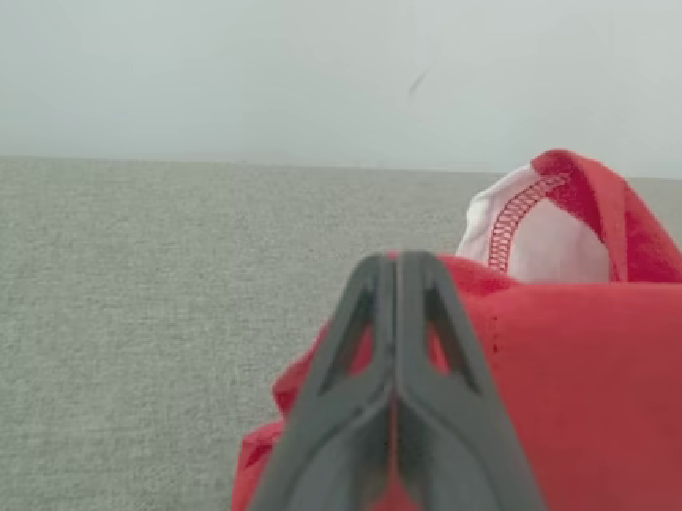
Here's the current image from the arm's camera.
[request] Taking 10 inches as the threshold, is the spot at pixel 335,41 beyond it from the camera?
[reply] yes
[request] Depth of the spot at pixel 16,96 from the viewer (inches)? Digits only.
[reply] 20.9
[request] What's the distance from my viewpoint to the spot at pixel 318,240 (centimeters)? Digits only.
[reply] 33.8
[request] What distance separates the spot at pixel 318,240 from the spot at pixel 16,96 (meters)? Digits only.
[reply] 0.302
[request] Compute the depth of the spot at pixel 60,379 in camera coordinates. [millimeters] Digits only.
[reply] 239
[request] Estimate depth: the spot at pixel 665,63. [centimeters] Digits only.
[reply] 62.1
